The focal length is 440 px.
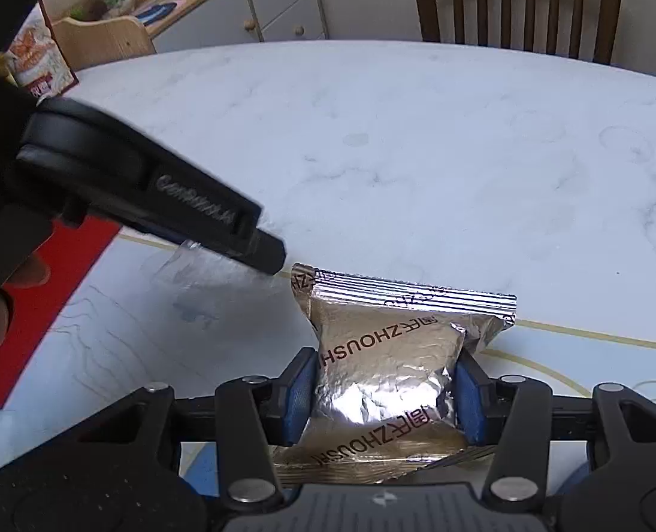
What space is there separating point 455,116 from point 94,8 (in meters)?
0.78

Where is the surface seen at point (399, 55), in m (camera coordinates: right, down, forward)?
(0.068, -0.210, 0.405)

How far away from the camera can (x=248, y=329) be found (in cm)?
25.1

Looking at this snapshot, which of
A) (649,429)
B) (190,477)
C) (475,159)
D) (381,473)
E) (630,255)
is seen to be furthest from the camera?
(475,159)

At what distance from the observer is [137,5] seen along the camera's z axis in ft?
2.51

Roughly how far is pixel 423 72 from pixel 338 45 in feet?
0.41

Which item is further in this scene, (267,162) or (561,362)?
(267,162)

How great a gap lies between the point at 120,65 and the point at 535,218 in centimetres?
65.3

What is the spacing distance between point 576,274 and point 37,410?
35.4 centimetres

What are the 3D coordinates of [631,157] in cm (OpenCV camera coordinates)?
(21.8, -7.8, 26.1)

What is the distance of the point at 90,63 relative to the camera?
2.164 feet

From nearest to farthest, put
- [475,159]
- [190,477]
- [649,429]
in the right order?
[649,429] < [190,477] < [475,159]

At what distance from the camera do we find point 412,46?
413mm

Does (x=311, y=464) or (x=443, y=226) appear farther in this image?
(x=443, y=226)

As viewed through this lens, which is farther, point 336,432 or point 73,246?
point 73,246

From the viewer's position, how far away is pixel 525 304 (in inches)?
8.64

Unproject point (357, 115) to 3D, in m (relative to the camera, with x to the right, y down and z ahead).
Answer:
(0.023, -0.125, 0.354)

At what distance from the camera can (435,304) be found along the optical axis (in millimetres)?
131

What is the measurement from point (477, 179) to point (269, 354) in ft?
0.57

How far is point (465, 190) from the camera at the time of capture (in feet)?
0.91

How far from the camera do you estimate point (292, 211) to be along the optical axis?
0.990 feet

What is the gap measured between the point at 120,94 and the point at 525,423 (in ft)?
2.00

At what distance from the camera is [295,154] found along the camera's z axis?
1.118 ft
